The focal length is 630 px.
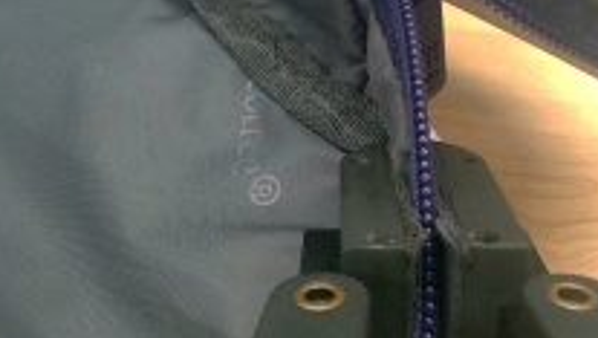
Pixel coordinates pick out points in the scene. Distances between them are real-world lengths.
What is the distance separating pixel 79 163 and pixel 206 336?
5.2 cm

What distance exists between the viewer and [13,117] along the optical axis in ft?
0.510

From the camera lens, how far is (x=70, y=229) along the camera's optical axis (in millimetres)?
131

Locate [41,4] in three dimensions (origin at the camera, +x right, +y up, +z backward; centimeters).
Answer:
(-6.7, 4.3, -17.0)

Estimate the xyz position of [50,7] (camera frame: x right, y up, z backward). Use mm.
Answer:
(-64, 42, -169)

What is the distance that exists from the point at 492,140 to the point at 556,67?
4.0cm

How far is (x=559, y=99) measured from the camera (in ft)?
0.672

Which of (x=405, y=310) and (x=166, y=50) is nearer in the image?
(x=405, y=310)

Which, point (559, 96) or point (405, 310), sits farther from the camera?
point (559, 96)

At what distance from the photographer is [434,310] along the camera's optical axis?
8.2 cm

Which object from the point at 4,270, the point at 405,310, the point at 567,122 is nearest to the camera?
the point at 405,310

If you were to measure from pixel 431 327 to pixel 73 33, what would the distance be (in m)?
0.121

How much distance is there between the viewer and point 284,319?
0.067 m

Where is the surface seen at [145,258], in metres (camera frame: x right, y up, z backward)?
(-0.028, -0.017, -0.120)

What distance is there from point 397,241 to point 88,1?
121 millimetres

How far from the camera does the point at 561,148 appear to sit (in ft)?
0.635

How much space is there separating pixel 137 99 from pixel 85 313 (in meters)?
0.046

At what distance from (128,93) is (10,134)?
34mm

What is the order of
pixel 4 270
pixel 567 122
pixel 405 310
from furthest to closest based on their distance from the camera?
pixel 567 122
pixel 4 270
pixel 405 310

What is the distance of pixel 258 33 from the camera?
0.131 m

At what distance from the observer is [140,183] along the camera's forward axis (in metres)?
0.129

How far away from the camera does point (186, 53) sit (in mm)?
141
